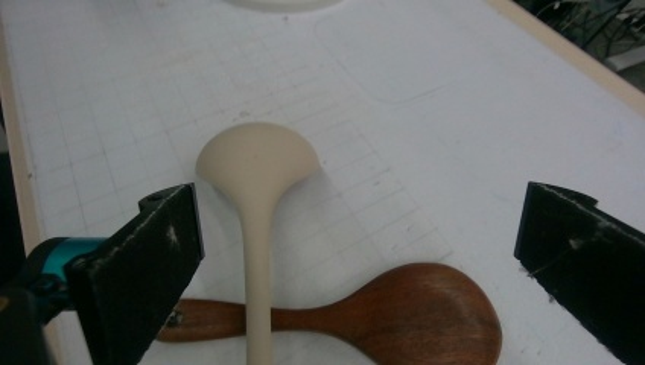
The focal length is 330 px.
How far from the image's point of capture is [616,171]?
0.941ft

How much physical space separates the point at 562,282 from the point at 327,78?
0.913 feet

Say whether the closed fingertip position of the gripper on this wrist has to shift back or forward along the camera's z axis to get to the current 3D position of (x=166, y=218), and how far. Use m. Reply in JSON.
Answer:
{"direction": "back", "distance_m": 0.040}

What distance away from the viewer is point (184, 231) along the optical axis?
7.9 cm

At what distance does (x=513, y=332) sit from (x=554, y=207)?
18.0 centimetres

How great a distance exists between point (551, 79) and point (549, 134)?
0.267ft

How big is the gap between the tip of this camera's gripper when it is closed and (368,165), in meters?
0.16

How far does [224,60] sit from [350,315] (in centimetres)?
25.9

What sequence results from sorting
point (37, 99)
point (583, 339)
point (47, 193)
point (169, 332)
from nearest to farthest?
point (169, 332) < point (583, 339) < point (47, 193) < point (37, 99)

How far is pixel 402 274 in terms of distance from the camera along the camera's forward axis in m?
0.21

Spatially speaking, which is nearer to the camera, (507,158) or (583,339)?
(583,339)

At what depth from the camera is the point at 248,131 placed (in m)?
0.21

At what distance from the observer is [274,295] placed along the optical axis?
210 millimetres

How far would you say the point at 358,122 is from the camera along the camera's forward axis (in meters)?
0.29

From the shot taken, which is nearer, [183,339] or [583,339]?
[183,339]

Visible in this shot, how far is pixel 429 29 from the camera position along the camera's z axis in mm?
373

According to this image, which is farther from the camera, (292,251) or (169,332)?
(292,251)

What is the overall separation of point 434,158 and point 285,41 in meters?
0.19

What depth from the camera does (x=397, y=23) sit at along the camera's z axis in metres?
0.38

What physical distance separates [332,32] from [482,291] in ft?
0.94

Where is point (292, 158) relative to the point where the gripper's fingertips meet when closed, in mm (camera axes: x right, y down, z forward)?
(-28, -21, 97)

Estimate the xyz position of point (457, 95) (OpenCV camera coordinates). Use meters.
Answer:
(0.130, -0.084, 0.320)

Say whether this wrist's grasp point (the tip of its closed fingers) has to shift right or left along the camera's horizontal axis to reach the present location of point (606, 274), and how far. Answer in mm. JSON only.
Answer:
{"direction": "right", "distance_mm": 45}

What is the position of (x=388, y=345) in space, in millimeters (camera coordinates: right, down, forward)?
(37, 94, 188)

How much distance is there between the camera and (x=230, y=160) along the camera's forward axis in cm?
20.1

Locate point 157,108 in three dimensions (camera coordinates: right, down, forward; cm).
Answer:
(-14.2, -6.2, 28.2)

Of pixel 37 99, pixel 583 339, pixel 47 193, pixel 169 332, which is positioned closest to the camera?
pixel 169 332
